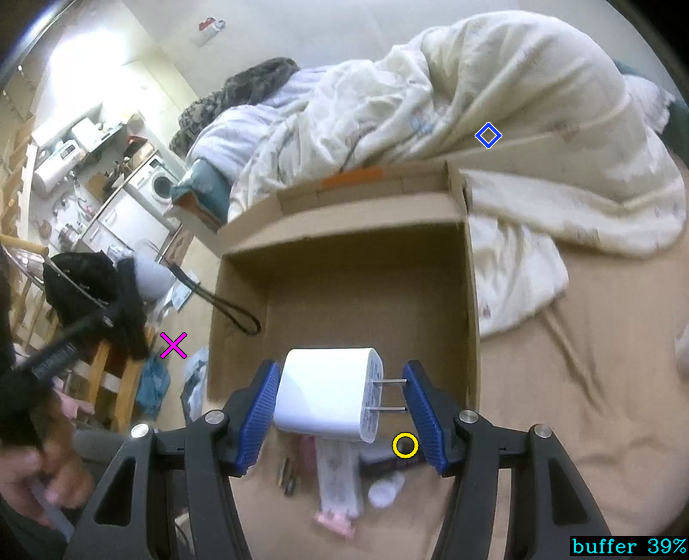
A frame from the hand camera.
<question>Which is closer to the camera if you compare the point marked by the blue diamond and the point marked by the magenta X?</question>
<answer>Pretty sure it's the point marked by the blue diamond.</answer>
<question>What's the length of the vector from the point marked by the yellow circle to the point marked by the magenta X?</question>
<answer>~152.2 centimeters</answer>
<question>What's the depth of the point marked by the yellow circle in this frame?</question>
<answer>Roughly 25.3 centimeters from the viewpoint.</answer>
